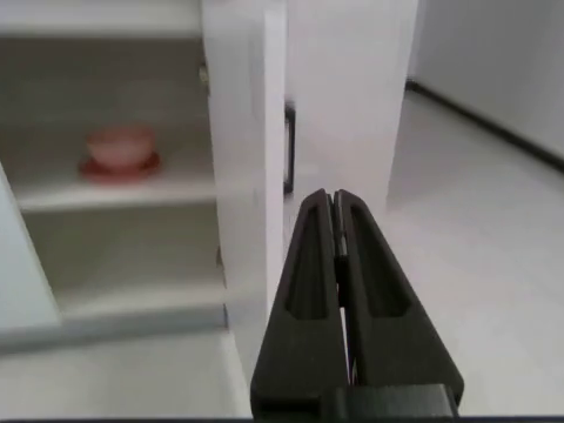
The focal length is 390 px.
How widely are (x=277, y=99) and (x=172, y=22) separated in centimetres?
41.0

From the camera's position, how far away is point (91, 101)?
1082 millimetres

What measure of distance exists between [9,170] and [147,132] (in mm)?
286

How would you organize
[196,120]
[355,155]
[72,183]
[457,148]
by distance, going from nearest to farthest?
[72,183] < [196,120] < [355,155] < [457,148]

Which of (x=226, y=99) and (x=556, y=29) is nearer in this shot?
(x=226, y=99)

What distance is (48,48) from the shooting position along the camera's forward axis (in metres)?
0.992

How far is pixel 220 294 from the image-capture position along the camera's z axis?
36.35 inches

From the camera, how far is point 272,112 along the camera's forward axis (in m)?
0.309

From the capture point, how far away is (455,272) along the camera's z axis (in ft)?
3.764

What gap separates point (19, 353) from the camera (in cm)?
91.8

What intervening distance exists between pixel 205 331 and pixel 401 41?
1066 millimetres

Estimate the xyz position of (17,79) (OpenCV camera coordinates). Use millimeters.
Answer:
(-676, -339, 1021)

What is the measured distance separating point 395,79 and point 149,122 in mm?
803

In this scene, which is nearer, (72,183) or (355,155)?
(72,183)

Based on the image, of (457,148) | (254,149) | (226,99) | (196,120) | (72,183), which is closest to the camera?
(254,149)

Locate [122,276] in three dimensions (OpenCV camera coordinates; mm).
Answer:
(-387, 161, 961)

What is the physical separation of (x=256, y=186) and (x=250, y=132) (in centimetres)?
5.3

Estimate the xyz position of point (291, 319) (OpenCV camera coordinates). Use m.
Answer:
(0.002, 0.022, 0.078)

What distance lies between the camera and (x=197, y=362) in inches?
35.08

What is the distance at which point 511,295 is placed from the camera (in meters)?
1.064

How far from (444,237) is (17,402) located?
1232 mm

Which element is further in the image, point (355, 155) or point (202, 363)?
point (355, 155)

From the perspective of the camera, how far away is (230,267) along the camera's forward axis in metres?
0.706
